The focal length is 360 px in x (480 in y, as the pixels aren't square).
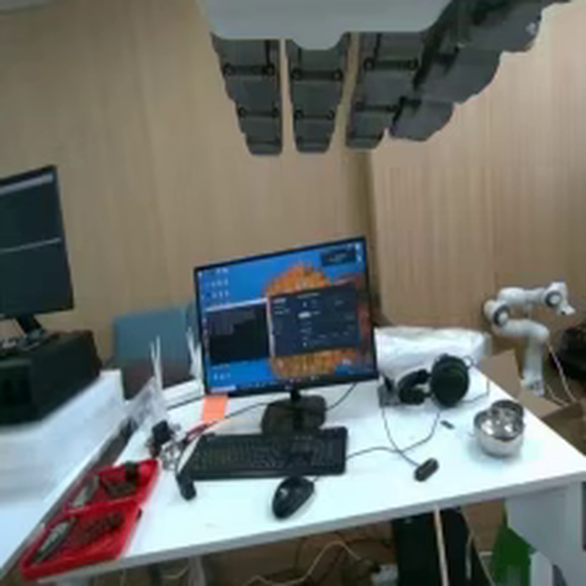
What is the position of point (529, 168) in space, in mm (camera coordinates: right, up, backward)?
(1646, 656, -2514)

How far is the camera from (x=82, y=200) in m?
2.545

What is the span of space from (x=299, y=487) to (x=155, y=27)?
257.9cm

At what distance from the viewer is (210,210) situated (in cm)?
261.5

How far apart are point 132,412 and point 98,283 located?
5.890 feet

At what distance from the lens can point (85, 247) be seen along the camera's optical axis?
2.577 metres

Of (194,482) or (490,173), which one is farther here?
(490,173)

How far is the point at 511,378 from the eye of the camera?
2.073 m

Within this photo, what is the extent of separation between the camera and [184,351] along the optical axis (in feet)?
8.250

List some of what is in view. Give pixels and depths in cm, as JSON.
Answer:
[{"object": "side desk", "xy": [367, 490], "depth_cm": 79.1}, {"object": "metal bowl", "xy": [500, 427], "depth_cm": 82.7}, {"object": "keyboard", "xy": [265, 453], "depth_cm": 95.4}]

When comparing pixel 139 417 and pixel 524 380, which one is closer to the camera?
pixel 139 417

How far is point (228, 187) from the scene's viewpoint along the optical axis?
2.602 metres

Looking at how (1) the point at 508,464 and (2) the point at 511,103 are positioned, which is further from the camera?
(2) the point at 511,103

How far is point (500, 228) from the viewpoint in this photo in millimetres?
2546

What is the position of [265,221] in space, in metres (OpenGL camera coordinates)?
(-0.231, 0.391, -2.639)

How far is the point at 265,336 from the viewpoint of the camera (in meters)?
1.098

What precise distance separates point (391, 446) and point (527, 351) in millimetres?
2082

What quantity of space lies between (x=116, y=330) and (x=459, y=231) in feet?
8.147
